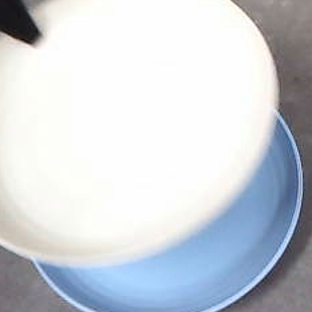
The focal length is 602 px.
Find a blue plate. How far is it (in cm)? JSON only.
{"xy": [243, 249], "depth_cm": 40.4}
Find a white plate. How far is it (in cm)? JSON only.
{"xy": [114, 118], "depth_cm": 37.9}
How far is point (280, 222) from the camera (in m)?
0.399
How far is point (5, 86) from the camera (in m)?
0.396
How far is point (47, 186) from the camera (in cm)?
36.2
